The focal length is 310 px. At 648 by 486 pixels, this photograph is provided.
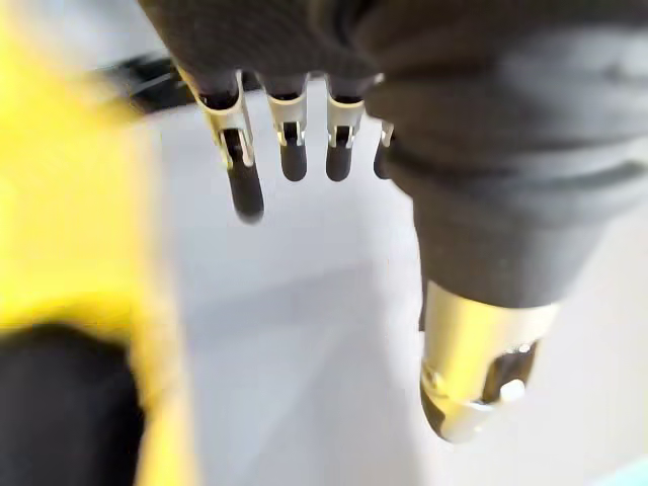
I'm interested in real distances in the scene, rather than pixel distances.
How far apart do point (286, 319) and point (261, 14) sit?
1.766 ft

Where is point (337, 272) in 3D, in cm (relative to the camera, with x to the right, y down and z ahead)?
(1.0, 3.9, 58.5)

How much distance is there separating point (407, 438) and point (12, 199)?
64.2 centimetres

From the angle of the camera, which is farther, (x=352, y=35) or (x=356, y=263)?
(x=356, y=263)

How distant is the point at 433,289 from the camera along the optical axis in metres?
0.07

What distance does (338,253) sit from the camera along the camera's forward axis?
23.16 inches

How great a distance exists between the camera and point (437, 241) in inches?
2.50

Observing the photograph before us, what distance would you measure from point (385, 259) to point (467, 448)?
0.39m

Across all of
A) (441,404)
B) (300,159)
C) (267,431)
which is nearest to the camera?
(441,404)

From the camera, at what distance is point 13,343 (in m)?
0.15

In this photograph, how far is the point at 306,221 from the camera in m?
0.59

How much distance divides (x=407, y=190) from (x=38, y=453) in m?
0.21

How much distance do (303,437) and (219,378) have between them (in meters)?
0.18

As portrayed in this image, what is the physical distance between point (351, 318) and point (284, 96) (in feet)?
1.56

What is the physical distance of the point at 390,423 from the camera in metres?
0.57

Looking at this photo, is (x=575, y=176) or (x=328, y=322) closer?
(x=575, y=176)

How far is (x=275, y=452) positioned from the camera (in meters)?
0.54

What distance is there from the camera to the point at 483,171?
5.1cm

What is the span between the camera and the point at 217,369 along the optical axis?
0.54 m

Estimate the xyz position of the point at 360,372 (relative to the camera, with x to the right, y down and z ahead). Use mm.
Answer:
(54, 225, 574)

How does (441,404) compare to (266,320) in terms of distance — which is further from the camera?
(266,320)

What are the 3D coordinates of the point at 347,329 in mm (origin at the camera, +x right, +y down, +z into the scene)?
(29, 146, 578)

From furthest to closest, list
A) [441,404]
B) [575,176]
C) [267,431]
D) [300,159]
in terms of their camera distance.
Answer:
1. [267,431]
2. [300,159]
3. [441,404]
4. [575,176]
